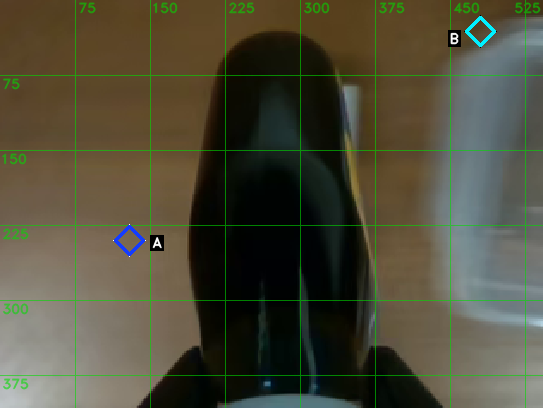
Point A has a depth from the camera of 34.4 centimetres.
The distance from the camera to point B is 29.9 centimetres.
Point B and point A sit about 24.9 centimetres from each other.
